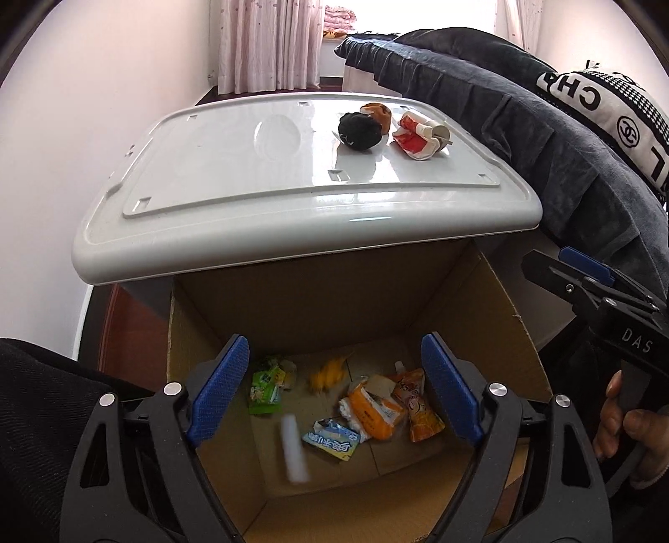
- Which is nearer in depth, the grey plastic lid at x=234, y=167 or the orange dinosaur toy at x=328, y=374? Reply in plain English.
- I'd say the grey plastic lid.
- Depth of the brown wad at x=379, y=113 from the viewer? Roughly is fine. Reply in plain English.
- Approximately 34 cm.
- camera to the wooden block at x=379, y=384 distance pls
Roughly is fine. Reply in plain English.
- 43 cm, roughly.
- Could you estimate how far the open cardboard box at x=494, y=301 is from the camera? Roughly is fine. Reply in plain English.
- It's 27 cm away.
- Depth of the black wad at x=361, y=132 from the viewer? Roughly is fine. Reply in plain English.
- I'd say 28 cm.
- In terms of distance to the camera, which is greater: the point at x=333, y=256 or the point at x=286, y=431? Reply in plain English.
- I think the point at x=286, y=431.
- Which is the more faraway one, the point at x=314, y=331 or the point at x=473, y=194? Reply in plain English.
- The more distant is the point at x=314, y=331.
